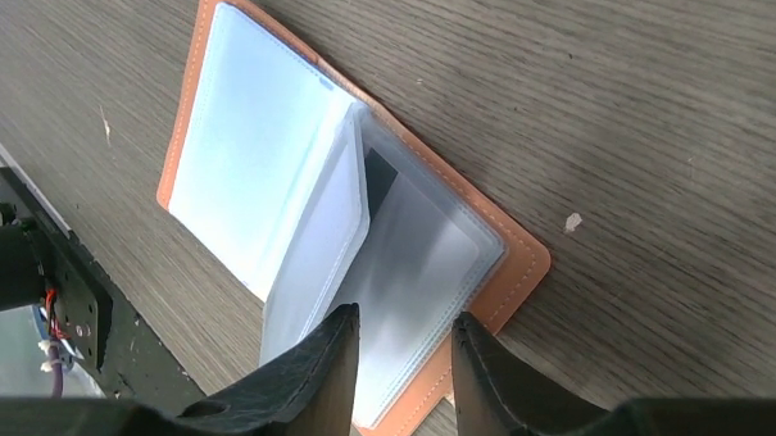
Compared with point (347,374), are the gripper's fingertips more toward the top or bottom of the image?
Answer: top
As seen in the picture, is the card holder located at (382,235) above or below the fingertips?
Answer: above
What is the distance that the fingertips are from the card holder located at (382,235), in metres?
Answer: 0.027 metres
